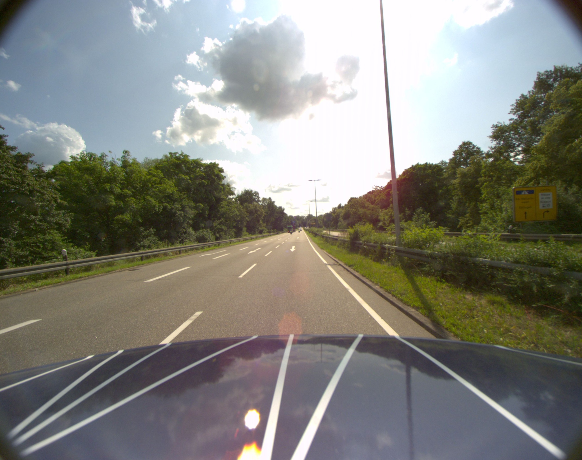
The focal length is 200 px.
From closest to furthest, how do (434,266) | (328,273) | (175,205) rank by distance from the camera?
(434,266)
(328,273)
(175,205)

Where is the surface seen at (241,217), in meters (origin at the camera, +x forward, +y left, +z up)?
(38.67, 9.69, 2.87)

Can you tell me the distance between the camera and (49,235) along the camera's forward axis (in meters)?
11.0

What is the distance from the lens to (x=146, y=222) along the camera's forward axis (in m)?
23.7

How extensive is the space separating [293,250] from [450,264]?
41.2 ft

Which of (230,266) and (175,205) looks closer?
(230,266)

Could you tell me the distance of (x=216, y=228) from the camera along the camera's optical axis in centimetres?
3271

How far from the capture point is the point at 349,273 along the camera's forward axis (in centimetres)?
739

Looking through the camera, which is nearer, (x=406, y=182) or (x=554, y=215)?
(x=554, y=215)

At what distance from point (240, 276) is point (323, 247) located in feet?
33.8

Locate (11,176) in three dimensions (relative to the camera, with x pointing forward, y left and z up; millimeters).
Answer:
(9012, 12387, 2466)

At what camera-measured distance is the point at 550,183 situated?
16.6 meters

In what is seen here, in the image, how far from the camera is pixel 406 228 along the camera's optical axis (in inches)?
1346

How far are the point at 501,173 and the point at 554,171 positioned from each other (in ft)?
29.6

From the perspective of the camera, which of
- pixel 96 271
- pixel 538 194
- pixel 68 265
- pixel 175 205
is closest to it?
pixel 68 265

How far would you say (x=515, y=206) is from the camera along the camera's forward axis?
13.2 m

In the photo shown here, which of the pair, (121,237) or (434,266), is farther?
(121,237)

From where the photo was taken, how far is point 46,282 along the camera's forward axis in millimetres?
8181

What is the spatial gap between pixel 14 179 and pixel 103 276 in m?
5.84

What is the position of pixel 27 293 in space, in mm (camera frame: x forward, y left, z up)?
(6766, 8757, -2035)

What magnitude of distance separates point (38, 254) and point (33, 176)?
15.9ft

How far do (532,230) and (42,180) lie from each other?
1138 inches

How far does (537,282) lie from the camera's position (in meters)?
3.05
